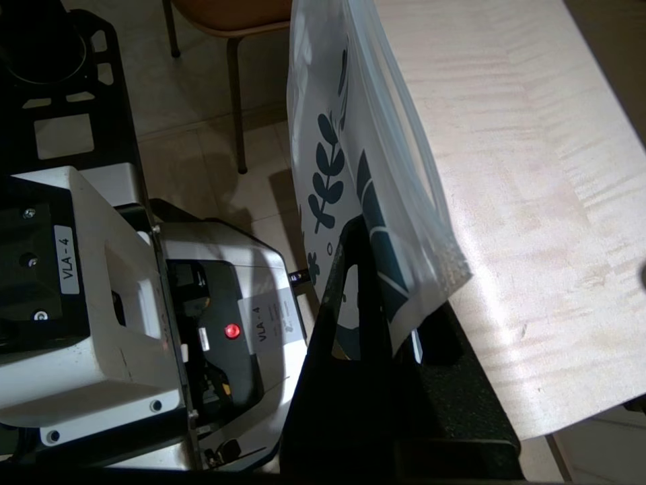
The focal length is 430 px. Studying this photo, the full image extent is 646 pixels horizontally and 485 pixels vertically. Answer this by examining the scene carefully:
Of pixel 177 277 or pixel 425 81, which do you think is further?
pixel 177 277

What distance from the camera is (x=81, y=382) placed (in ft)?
0.80

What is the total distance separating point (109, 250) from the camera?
334 mm

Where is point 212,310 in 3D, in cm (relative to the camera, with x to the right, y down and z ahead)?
(-20.0, 12.3, 79.7)

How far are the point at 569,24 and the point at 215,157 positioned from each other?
3.143ft

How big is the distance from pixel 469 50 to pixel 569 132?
0.11 meters

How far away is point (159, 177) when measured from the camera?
46.38 inches

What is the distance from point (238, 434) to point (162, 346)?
14.95 inches

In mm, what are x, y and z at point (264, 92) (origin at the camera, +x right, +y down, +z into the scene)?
(-168, -431, 1257)

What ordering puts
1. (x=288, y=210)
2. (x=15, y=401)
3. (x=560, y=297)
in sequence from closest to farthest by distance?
(x=15, y=401) < (x=560, y=297) < (x=288, y=210)

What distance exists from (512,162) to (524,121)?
4.1 cm

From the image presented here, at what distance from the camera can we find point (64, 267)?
0.24m

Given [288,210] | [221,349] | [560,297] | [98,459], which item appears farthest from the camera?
[288,210]

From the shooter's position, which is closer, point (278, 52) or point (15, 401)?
point (15, 401)

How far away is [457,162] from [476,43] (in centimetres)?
11.8

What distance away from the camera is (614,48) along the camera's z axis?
0.38 metres

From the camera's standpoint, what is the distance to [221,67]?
1.28 metres

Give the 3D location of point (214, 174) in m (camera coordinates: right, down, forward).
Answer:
(-0.290, -0.182, 1.179)

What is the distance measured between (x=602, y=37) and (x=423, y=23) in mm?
168

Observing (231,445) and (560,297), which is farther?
(231,445)

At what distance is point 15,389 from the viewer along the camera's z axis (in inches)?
9.33

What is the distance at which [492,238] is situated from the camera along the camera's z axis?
1.065 feet

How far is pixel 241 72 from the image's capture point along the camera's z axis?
127.3 cm
